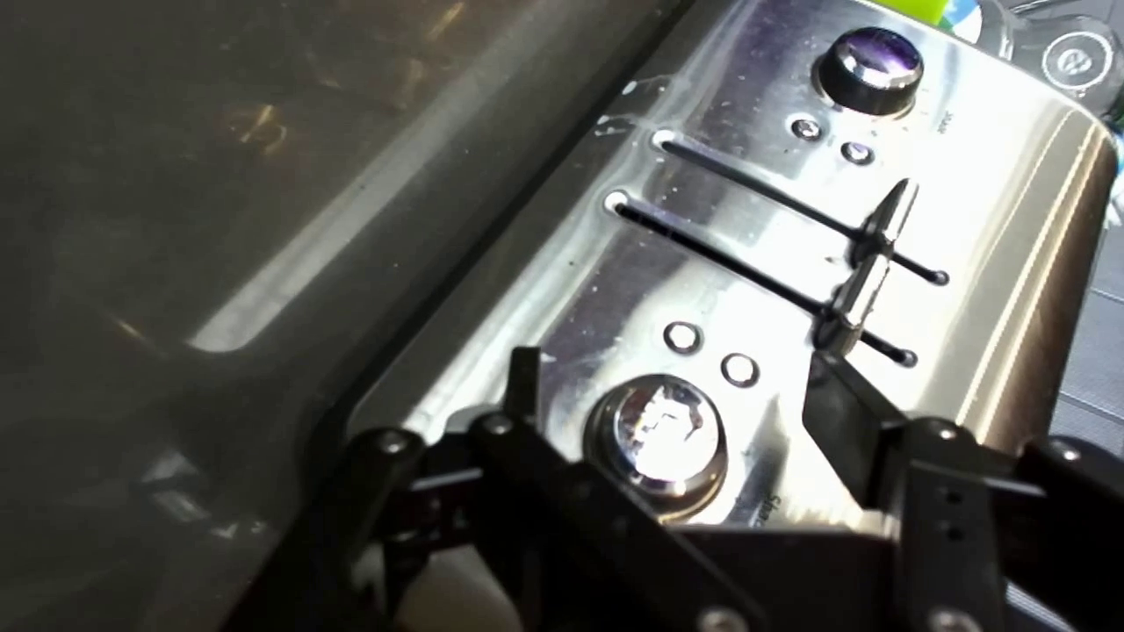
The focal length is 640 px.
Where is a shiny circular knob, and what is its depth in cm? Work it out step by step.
Location: (653, 437)
Endpoints: (608, 392), (718, 483)
Size in pixels = sqrt((718 - 608)**2 + (483 - 392)**2) = 143 px
Physical size ~ 3.8 cm
Depth = focal length * physical size / size in pixels = 640 * 3.8 / 143 = 17.0 cm
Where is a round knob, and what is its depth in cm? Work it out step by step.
Location: (872, 68)
Endpoints: (827, 55), (917, 85)
Size in pixels = sqrt((917 - 827)**2 + (85 - 55)**2) = 95 px
Physical size ~ 3.5 cm
Depth = focal length * physical size / size in pixels = 640 * 3.5 / 95 = 23.6 cm
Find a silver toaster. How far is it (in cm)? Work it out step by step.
Location: (829, 187)
Endpoints: (534, 195), (1068, 346)
Size in pixels = sqrt((1068 - 534)**2 + (346 - 195)**2) = 555 px
Physical size ~ 19.1 cm
Depth = focal length * physical size / size in pixels = 640 * 19.1 / 555 = 22.0 cm
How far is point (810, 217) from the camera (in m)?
0.22
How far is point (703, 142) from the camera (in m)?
0.24
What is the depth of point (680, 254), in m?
0.21
